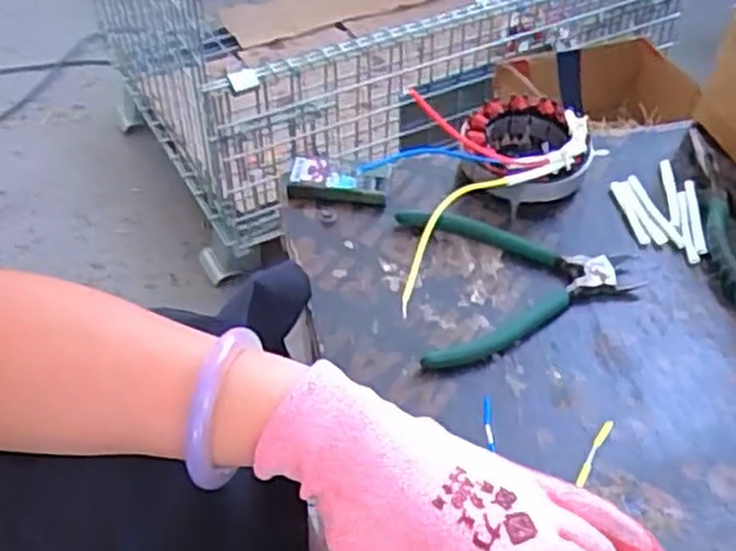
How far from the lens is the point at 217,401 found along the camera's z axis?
334 mm

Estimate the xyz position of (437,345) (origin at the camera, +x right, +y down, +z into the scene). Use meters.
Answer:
(0.039, 0.040, 0.454)

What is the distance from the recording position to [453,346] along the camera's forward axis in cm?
45.0

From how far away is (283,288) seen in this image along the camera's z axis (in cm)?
45.9

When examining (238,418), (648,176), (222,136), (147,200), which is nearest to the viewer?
(238,418)

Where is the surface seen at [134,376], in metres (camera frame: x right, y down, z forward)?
(-0.098, 0.042, 0.335)

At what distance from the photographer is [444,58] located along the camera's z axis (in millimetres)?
1131

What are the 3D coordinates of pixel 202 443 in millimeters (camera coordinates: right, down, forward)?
(-70, 71, 334)

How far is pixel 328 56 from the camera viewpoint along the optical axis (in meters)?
1.038

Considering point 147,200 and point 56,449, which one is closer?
point 56,449

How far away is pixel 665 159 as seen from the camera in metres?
0.561

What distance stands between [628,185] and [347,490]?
1.101 feet

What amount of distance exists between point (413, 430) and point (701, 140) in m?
0.363

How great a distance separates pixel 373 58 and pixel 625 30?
0.459 meters

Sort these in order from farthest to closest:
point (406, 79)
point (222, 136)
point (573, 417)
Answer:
point (406, 79)
point (222, 136)
point (573, 417)

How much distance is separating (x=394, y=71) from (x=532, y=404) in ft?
2.451

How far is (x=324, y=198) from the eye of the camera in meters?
0.535

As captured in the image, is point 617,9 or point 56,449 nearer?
point 56,449

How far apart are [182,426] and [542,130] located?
34.5cm

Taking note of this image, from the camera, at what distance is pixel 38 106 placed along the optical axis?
1.599m

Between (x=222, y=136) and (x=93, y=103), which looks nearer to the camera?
(x=222, y=136)

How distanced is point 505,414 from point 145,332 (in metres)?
0.196

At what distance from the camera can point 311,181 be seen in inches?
21.19
